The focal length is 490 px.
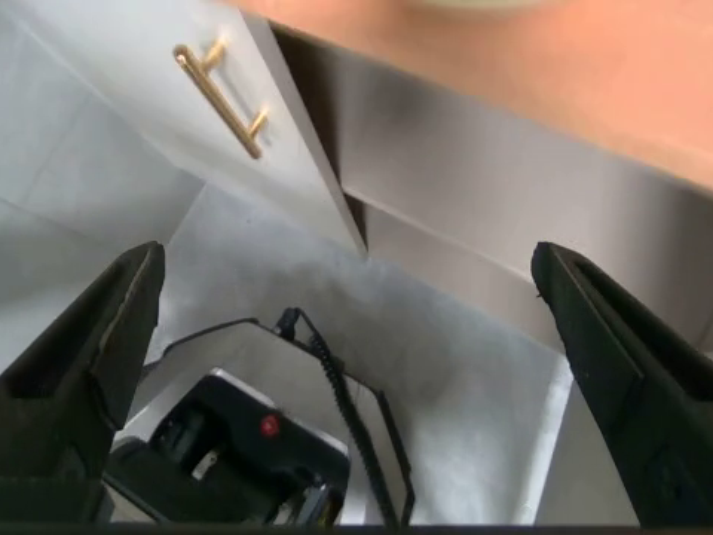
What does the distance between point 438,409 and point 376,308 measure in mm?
243

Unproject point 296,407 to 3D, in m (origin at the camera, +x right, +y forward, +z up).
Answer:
(-0.108, 0.871, -0.253)

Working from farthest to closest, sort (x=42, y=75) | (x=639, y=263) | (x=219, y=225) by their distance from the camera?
(x=219, y=225) > (x=42, y=75) > (x=639, y=263)

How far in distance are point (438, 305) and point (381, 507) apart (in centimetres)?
39.6

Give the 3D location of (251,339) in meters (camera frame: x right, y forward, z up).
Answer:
(-0.191, 0.881, -0.133)

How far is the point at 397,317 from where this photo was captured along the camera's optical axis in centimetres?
103.9

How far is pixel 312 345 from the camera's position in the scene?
88.9 centimetres

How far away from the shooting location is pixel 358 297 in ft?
3.476

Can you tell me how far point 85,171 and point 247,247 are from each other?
0.400 meters

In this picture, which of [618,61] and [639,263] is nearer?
[618,61]

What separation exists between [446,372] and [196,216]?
26.94 inches

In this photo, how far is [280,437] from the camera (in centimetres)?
86.4

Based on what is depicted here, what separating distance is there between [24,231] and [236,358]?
0.424 metres

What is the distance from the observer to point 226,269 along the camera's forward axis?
116.0 centimetres

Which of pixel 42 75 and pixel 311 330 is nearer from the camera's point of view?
pixel 42 75

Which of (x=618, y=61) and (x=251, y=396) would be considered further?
(x=251, y=396)

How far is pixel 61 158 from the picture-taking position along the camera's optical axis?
2.515 ft

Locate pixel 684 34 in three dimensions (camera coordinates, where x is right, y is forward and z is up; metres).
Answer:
(0.114, 0.181, 0.082)

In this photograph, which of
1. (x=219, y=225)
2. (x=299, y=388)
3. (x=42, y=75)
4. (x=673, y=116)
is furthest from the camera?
(x=219, y=225)

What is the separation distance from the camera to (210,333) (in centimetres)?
88.5

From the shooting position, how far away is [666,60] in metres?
0.182

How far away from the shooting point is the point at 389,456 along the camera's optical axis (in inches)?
33.51

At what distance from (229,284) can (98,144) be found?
45.4 centimetres
